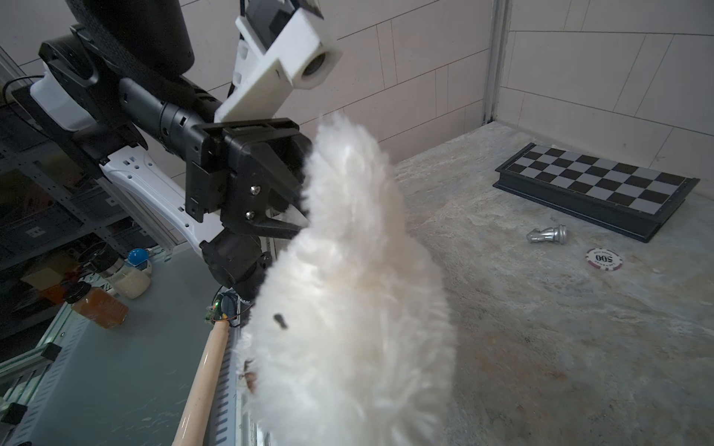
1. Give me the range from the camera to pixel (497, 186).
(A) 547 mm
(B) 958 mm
A
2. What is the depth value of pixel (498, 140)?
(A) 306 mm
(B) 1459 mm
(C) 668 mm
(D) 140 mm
C
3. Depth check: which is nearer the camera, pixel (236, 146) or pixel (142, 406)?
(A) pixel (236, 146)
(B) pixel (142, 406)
A
